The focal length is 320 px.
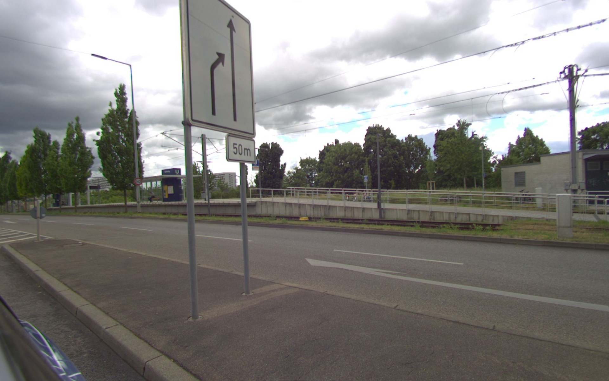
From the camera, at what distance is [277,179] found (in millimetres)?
57160

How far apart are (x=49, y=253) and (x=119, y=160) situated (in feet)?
64.5

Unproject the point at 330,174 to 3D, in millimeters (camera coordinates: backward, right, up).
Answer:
(-46303, 4485, 2174)

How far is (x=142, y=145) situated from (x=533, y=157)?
146 ft

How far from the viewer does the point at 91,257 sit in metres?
7.15

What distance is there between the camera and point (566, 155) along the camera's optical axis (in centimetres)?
2362

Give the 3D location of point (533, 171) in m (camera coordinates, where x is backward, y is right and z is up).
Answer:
(-26.84, 19.85, 1.50)

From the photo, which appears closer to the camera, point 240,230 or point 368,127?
point 240,230

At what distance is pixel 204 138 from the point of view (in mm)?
31198

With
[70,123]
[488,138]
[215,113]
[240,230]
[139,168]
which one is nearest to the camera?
[215,113]

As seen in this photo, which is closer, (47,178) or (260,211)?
(260,211)

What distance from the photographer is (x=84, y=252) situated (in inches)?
308

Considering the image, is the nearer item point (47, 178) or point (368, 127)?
point (47, 178)

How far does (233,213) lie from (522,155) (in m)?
39.4

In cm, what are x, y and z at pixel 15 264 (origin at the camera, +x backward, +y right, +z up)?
(-706, -634, -162)

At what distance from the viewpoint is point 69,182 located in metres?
31.6

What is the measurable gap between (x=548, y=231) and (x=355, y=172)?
31765 mm

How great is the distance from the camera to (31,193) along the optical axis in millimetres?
42795

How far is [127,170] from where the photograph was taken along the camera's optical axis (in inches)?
1006

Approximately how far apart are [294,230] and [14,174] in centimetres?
5803

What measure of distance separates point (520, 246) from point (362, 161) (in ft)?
128

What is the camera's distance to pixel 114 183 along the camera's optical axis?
24973 millimetres

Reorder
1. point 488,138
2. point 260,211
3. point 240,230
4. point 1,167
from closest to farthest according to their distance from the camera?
point 240,230
point 260,211
point 488,138
point 1,167
